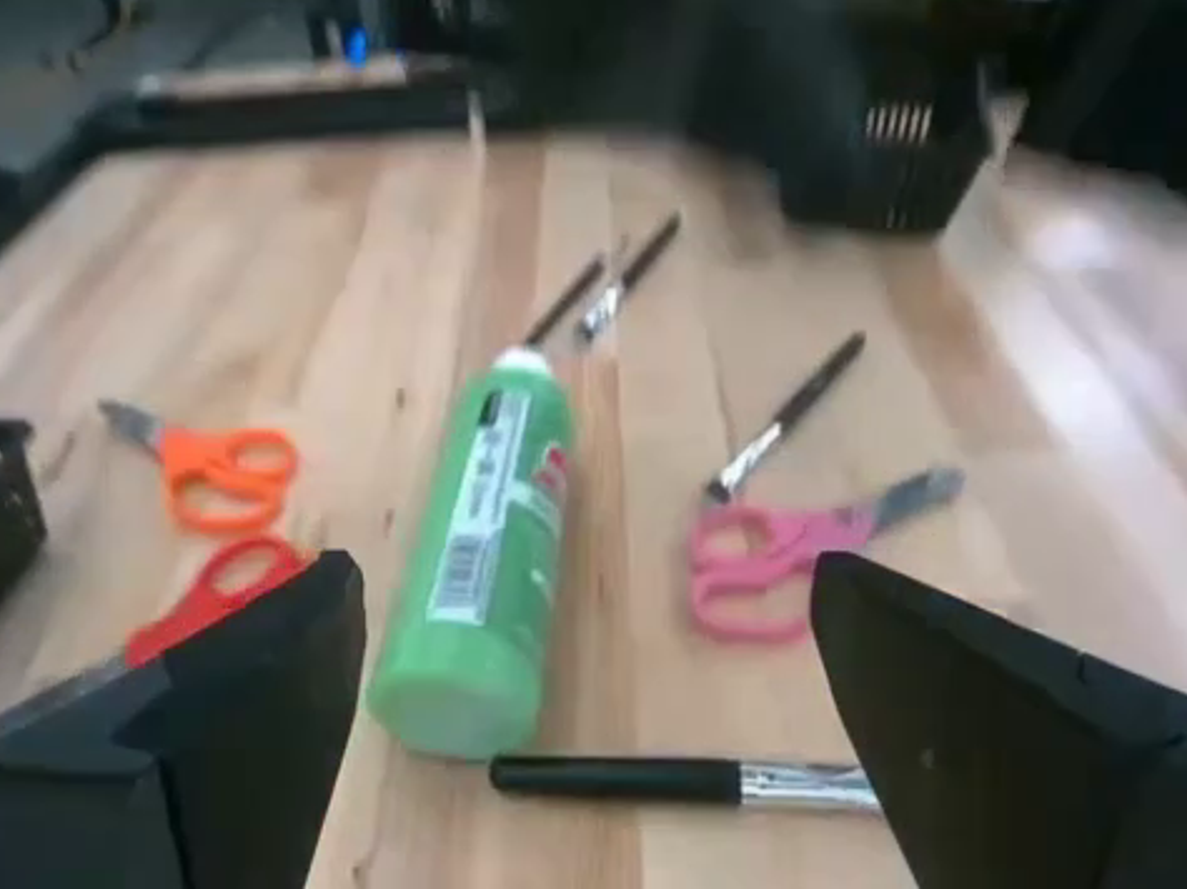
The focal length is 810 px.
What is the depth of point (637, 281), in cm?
43.8
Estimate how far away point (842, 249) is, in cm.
44.5
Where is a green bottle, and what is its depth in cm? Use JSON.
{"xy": [457, 684], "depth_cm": 21.4}
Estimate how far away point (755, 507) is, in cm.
31.2
